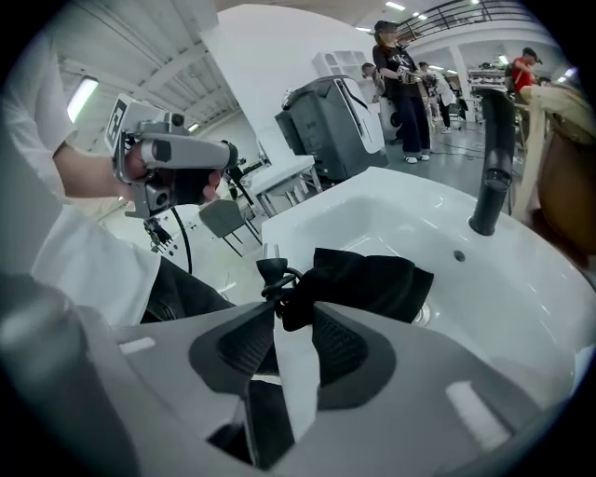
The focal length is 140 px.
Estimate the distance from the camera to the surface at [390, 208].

27.0 cm

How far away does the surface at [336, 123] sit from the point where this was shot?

107.8 cm

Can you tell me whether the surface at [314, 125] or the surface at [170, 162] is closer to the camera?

the surface at [170, 162]

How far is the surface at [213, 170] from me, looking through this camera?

14.0 cm

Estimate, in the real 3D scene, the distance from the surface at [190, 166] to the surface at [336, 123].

145.4 cm

